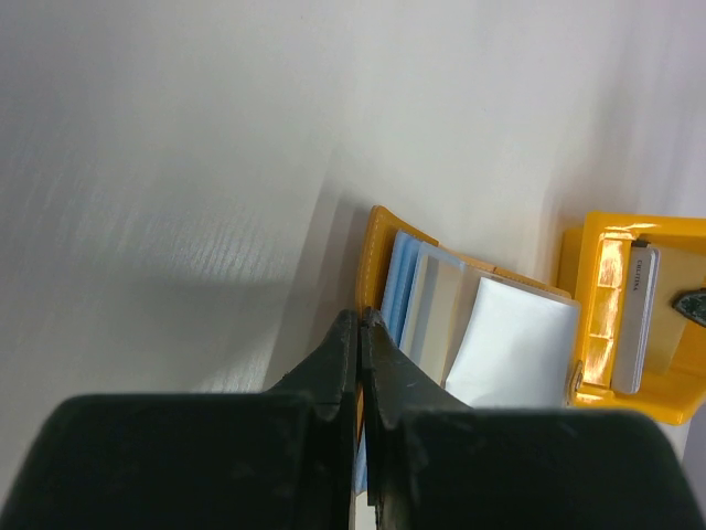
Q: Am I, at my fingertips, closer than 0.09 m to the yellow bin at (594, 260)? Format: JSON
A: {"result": false}
